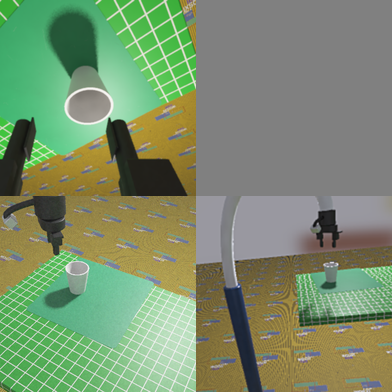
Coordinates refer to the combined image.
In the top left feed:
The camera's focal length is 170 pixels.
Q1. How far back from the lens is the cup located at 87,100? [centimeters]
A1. 29.6cm.

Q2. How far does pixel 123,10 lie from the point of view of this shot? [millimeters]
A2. 248mm.

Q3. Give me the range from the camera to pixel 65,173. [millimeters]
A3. 2110mm.

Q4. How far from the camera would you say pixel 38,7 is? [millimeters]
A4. 225mm.

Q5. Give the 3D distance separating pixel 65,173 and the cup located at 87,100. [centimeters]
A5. 210.2cm.

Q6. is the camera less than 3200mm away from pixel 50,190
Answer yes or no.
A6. Yes.

